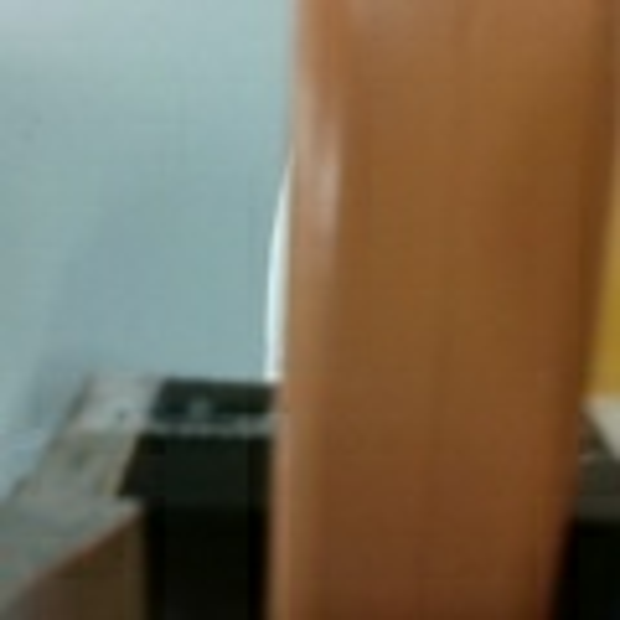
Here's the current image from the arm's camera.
[request] Can you tell me whether point (33,219) or point (105,85) is closer to the camera?
[reply] Point (105,85), it seems.
[request] Can you tell me whether point (54,405) or point (209,131) is closer to the camera?
[reply] Point (209,131), it seems.
[request] Is distance camera to point (59,405) smaller than 200 mm? Answer yes or no.
[reply] no
[request] How far from point (33,219) is point (59,405) (mm)?
[reply] Best guess: 73 mm.
[request] What's the distance to point (80,359) from the camera position (mm)?
[reply] The depth is 283 mm.
[request] If I'm looking through this camera, how far away is point (28,415) (mm)?
[reply] It's about 311 mm away.
[request] What's the length of the vector from point (28,415) to point (209,131) (mm)?
[reply] Roughly 152 mm in a straight line.
